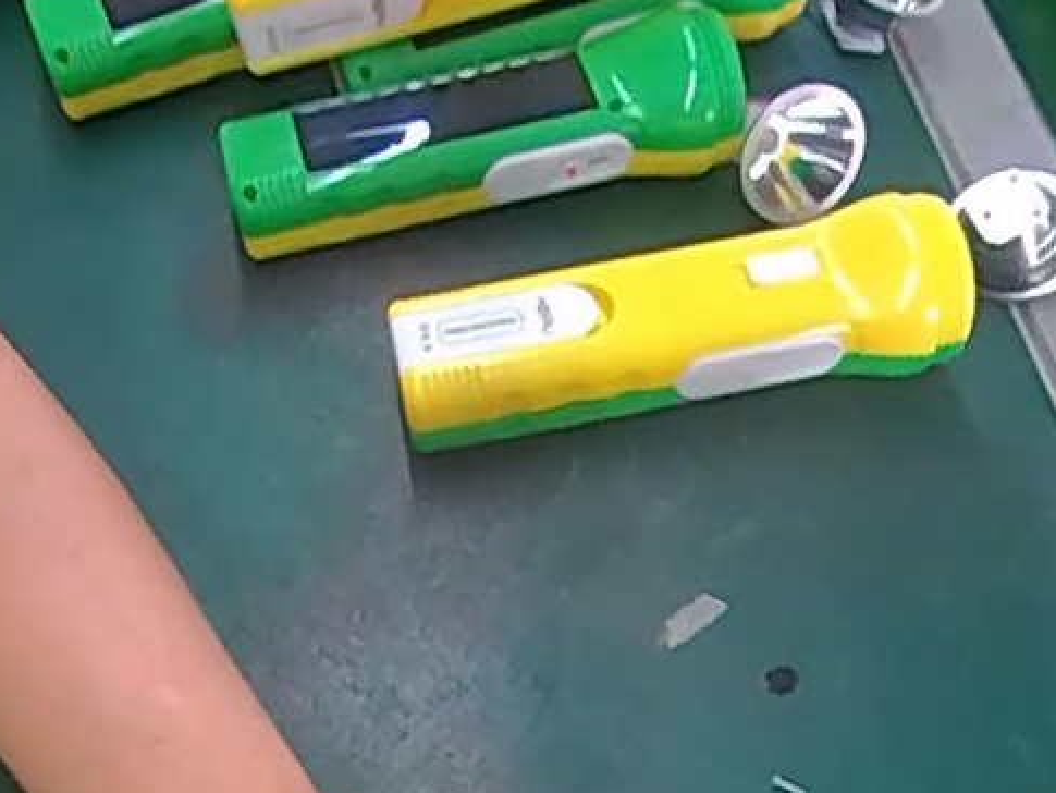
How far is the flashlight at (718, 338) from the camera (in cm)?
38.9
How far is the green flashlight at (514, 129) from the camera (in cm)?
43.5
